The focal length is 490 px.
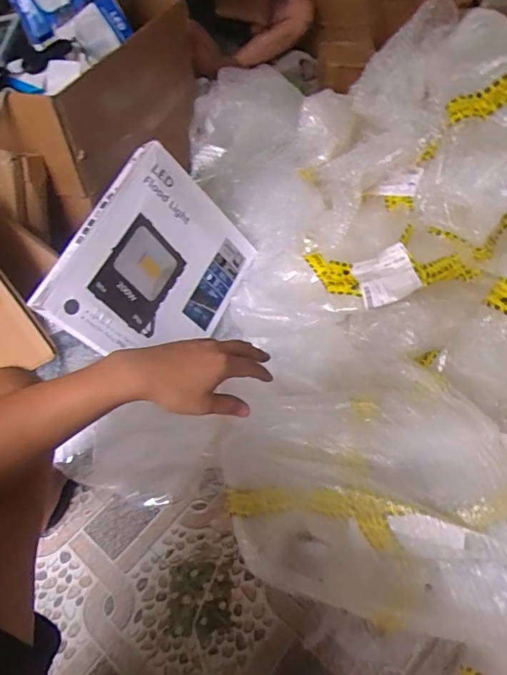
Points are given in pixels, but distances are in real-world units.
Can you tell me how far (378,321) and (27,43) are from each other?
0.919 metres

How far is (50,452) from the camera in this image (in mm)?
448

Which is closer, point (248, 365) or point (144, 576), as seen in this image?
point (248, 365)

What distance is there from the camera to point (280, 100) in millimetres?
1236

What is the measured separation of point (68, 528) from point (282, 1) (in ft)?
5.712

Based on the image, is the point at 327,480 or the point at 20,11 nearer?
the point at 327,480

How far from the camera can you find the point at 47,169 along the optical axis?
973 millimetres

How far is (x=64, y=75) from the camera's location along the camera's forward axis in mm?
948

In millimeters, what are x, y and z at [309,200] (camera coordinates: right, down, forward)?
(101, -247, 887)

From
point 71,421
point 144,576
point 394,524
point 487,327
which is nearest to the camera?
point 71,421

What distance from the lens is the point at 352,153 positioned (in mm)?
836

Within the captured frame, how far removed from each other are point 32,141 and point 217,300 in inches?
18.13

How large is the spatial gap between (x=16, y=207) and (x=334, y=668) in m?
0.982

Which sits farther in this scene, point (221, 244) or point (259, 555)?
point (221, 244)

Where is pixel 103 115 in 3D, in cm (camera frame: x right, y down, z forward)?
(-30.0, -44.5, 99.2)

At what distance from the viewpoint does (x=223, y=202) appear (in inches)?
40.71

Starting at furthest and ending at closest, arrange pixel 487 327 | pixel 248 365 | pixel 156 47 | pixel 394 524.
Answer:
pixel 156 47 > pixel 487 327 > pixel 394 524 > pixel 248 365

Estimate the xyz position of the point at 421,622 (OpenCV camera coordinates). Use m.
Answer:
(0.206, 0.350, 0.606)

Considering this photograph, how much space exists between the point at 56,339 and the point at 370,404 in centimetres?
55.3

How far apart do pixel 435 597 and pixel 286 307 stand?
49.1 cm

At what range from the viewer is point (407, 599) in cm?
68.1

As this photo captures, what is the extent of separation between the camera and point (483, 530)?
0.604 metres

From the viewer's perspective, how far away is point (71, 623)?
77.0 centimetres
